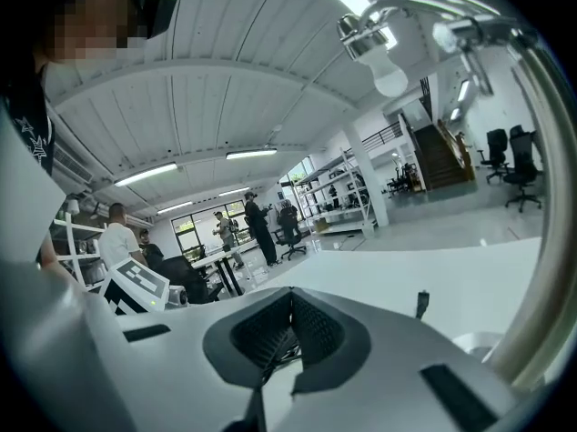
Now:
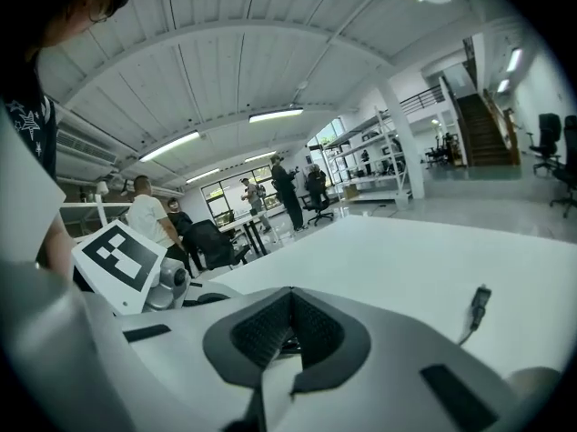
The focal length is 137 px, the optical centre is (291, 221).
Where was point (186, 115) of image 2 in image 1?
[166, 145]
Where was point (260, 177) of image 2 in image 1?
[233, 212]
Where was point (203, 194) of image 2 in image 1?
[173, 226]
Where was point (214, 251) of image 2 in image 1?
[186, 289]
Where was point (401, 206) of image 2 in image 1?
[368, 235]
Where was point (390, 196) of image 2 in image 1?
[358, 227]
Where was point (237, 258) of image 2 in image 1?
[211, 297]
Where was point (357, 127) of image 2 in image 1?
[324, 166]
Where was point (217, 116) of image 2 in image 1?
[195, 150]
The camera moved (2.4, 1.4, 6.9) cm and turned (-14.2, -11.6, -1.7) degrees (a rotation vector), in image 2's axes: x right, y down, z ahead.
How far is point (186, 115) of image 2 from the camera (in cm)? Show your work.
In image 1: (166, 145)
Lens distortion: too large to triangulate
Depth ≈ 165.8 cm
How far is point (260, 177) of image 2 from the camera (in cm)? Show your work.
In image 1: (233, 212)
Lens distortion: small
Corrected for the turn = (233, 212) rotated by (14.2, 11.6, 1.7) degrees = (262, 177)
Shift in x = 262 - 260 = 2 px, too small to triangulate
Depth ≈ 518.6 cm
